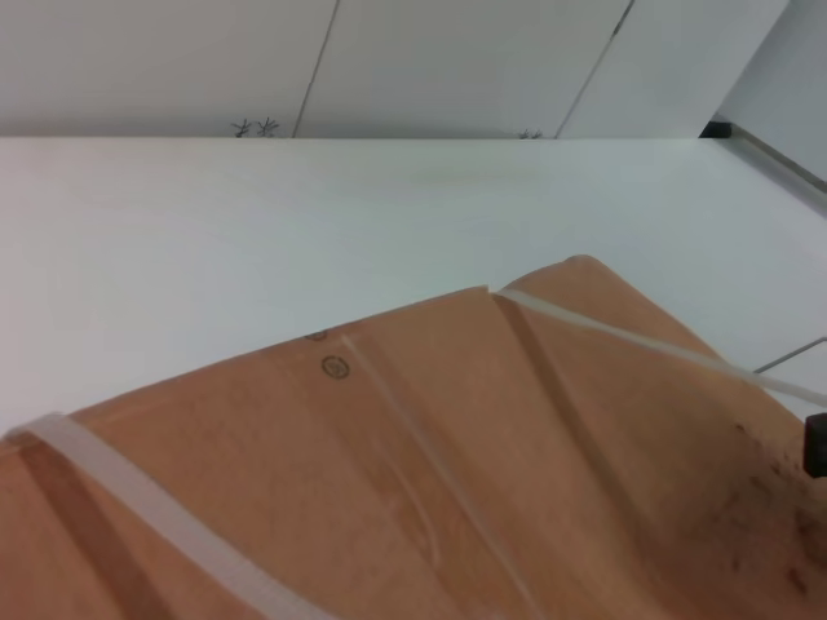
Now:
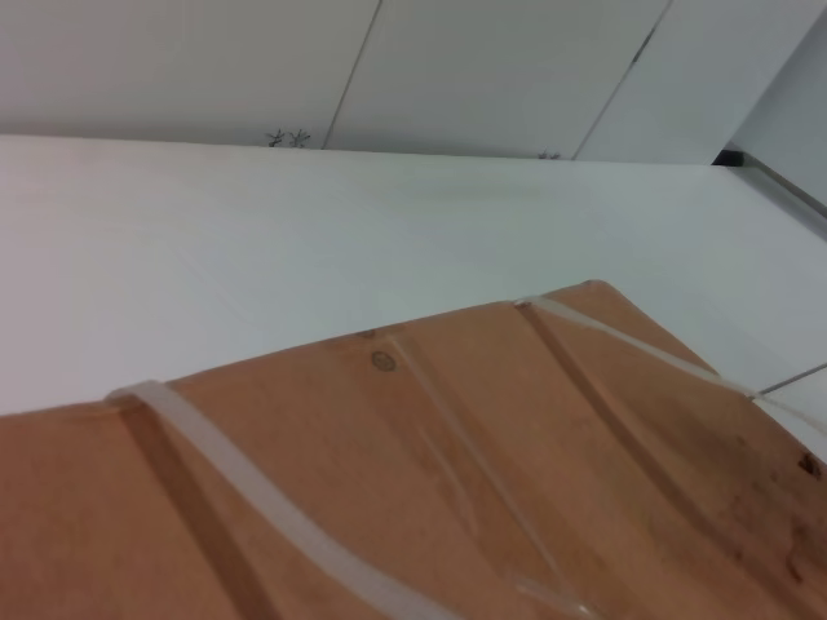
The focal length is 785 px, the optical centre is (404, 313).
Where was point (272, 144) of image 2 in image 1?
[238, 134]
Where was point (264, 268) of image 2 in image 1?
[230, 265]
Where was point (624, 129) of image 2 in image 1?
[607, 105]
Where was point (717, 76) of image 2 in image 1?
[700, 46]
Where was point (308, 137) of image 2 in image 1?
[276, 126]
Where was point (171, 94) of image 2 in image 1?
[127, 87]
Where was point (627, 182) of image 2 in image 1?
[612, 159]
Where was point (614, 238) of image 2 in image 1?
[600, 217]
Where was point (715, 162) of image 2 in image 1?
[702, 134]
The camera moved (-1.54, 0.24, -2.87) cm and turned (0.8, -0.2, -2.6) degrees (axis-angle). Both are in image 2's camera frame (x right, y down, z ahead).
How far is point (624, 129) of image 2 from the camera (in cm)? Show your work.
In image 1: (607, 105)
Lens distortion: small
With the camera's turn undone = (607, 105) rotated by (-0.8, 0.2, 2.6) degrees = (618, 126)
Parallax in x = 618 − 624 = -6 px, too small to triangulate
Estimated depth ≈ 110.1 cm
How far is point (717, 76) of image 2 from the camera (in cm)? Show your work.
In image 1: (700, 46)
Lens distortion: small
With the camera's turn undone = (700, 46) rotated by (-0.8, 0.2, 2.6) degrees = (713, 72)
Parallax in x = 713 − 717 = -4 px, too small to triangulate
Estimated depth ≈ 113.9 cm
